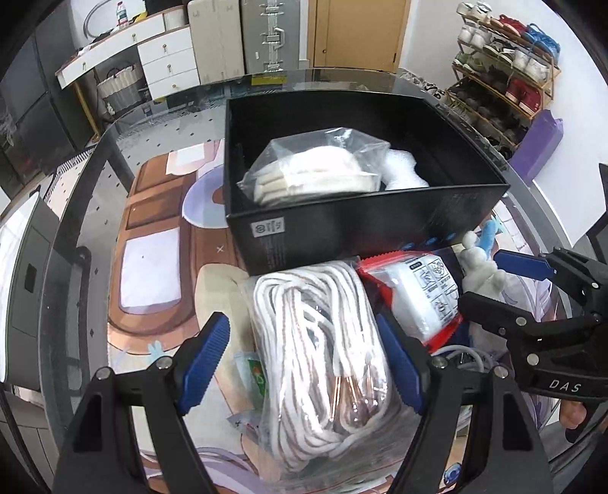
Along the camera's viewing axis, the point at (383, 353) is 89mm out.
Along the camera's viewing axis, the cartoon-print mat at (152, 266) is 149mm out.
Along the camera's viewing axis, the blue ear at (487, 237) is 131mm out.
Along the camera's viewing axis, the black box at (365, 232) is 112mm out.
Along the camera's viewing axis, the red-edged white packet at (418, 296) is 119mm out.
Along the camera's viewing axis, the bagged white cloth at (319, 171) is 83mm out.
